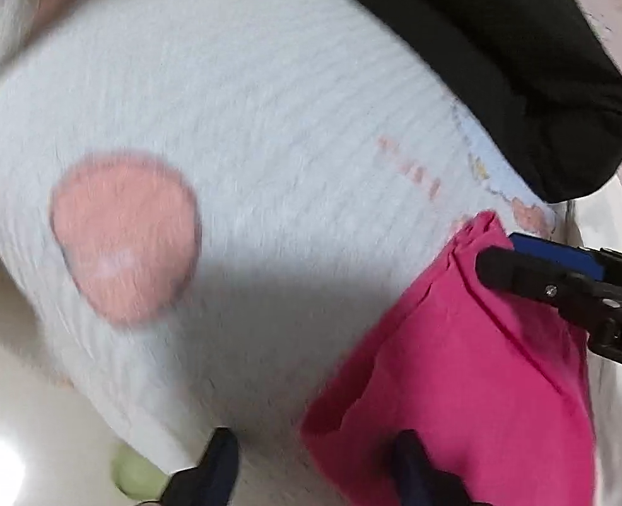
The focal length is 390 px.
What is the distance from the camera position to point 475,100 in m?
0.222

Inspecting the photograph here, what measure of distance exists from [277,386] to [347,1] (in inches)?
8.43

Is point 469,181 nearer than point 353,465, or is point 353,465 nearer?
point 353,465

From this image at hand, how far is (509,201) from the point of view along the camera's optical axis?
22.0 cm

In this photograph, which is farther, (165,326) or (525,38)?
(525,38)

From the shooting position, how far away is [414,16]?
209 mm

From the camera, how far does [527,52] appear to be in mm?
196

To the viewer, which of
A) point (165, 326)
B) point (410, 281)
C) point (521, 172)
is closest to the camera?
point (165, 326)

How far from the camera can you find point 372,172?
16.0 cm

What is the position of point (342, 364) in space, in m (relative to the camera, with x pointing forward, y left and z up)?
(0.132, -0.011, -0.039)

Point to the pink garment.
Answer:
(471, 384)

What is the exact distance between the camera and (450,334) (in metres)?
0.149

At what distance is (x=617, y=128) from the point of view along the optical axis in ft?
0.611

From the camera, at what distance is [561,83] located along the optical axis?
0.197m

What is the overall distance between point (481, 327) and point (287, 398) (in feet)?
0.305

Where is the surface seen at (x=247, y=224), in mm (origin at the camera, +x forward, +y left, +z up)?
(130, 21, 10)

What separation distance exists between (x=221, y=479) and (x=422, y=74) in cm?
22.2

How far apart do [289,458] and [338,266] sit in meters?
0.070
